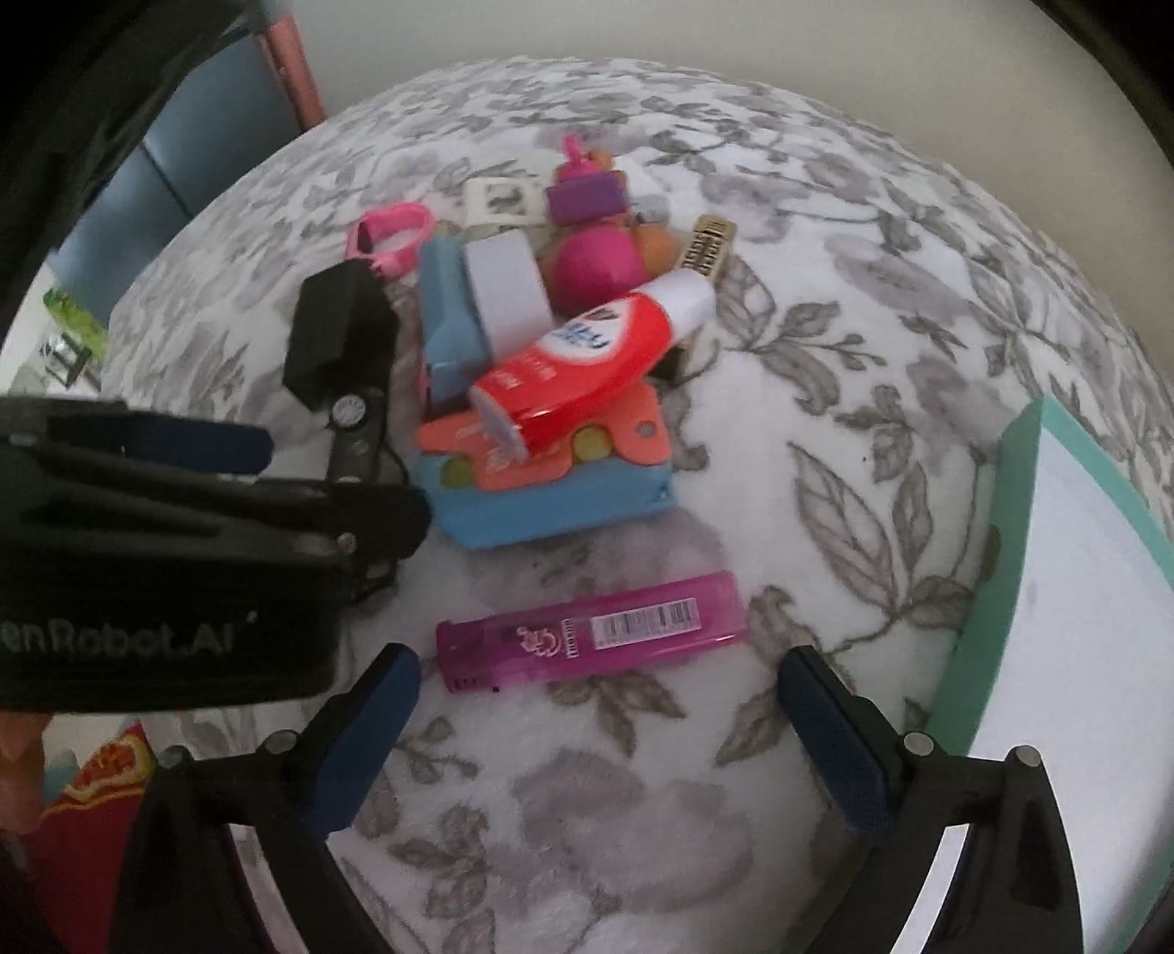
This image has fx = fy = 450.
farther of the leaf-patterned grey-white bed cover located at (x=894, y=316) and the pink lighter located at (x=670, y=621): The leaf-patterned grey-white bed cover.
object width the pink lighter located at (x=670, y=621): 1.9 centimeters.
